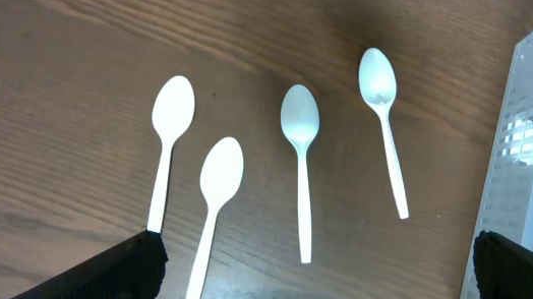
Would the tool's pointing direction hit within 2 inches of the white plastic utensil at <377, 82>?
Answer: No
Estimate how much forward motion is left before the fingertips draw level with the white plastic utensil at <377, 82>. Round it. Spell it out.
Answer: Ten inches
